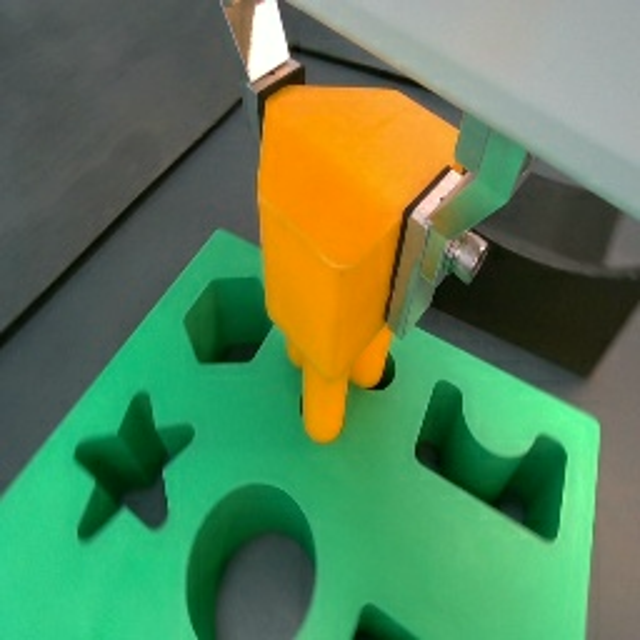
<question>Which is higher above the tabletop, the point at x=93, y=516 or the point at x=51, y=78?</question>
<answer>The point at x=51, y=78 is higher.</answer>
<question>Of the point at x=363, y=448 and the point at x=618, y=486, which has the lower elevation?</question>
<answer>The point at x=618, y=486 is lower.</answer>
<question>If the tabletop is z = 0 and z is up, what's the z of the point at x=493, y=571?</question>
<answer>Its height is 4.8 cm.</answer>
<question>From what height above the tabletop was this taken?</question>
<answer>It's 21.6 cm up.</answer>
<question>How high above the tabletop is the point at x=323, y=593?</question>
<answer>Its height is 4.7 cm.</answer>
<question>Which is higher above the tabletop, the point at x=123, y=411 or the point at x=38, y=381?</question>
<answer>It's the point at x=123, y=411.</answer>
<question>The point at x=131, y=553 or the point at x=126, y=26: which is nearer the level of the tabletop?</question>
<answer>The point at x=131, y=553 is lower.</answer>
